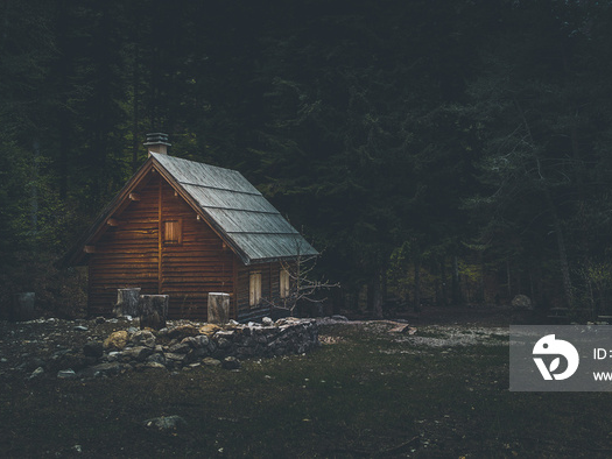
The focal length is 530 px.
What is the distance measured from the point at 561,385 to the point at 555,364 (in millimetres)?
2625

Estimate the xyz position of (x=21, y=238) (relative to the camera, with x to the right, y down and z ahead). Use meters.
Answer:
(-10.70, 0.33, 20.33)

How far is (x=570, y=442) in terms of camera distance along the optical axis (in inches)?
338

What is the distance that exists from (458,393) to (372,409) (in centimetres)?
240

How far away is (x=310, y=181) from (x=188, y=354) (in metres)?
16.6

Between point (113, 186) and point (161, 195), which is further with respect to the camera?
point (113, 186)

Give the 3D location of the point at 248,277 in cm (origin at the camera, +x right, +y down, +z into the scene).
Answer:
(-234, 199, 2187)

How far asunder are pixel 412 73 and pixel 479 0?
7.08m

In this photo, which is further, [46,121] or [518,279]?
[518,279]

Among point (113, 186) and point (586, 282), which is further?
point (113, 186)

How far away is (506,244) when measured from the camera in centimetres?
2929

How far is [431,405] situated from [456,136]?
21.5 meters

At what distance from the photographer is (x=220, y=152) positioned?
3344cm

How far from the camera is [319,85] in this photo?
1149 inches

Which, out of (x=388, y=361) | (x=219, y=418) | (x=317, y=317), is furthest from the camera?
(x=317, y=317)

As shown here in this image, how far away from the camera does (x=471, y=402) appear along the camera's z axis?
36.1 ft

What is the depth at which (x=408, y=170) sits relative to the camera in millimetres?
28580

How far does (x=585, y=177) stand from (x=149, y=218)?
20777 mm

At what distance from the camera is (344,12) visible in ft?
99.4

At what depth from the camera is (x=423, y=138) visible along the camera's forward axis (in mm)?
29093

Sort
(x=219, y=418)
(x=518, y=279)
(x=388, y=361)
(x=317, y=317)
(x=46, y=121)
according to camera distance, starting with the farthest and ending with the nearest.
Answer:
(x=518, y=279) > (x=46, y=121) > (x=317, y=317) > (x=388, y=361) > (x=219, y=418)

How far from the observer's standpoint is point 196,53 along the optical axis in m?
36.9

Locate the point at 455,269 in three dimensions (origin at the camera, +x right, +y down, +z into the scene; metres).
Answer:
(10.80, 2.91, 37.91)
